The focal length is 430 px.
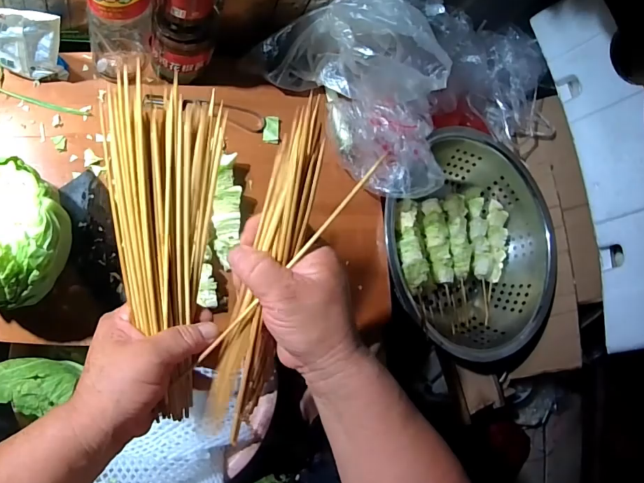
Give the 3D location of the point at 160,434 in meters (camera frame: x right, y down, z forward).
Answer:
(-0.200, 0.265, 0.507)

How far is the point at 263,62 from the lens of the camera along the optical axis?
55.8 centimetres

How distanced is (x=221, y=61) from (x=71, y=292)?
36.6cm

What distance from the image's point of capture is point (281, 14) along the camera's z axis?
0.526m

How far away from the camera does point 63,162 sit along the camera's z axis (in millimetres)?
452

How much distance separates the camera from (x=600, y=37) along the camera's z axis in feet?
1.797

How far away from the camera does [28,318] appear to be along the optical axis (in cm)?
42.3

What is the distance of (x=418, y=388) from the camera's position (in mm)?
853

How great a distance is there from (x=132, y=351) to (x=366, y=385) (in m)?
0.159

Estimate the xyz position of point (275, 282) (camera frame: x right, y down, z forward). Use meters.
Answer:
(-0.029, 0.026, 0.273)

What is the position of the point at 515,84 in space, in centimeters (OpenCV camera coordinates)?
(36.9, -27.1, 70.2)

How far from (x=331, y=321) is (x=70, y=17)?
20.31 inches

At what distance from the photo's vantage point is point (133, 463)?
465 mm

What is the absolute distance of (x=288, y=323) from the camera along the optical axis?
27.5cm

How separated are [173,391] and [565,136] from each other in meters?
0.801

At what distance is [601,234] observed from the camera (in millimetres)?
593

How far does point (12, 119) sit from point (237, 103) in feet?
1.021
